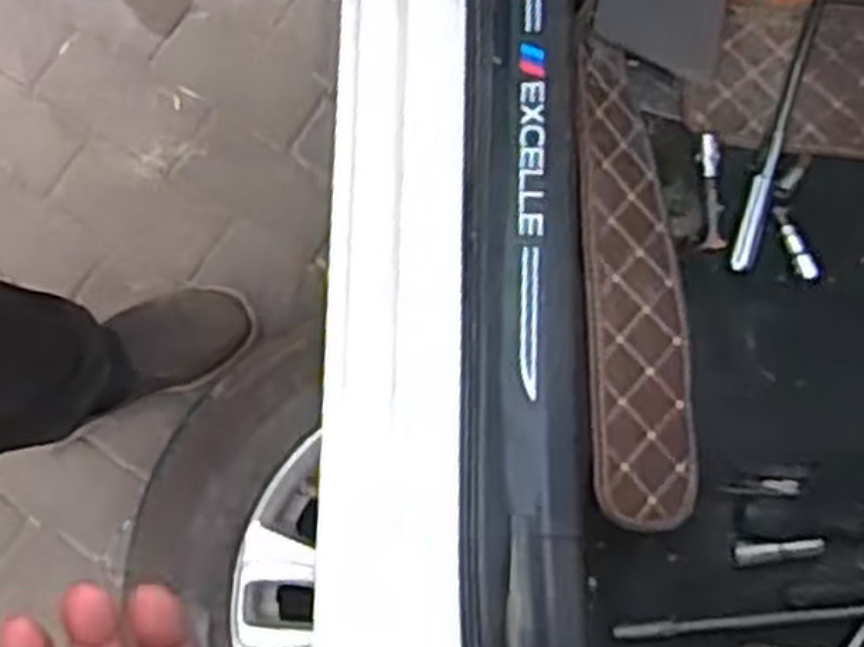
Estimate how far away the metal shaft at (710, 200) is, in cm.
96.5
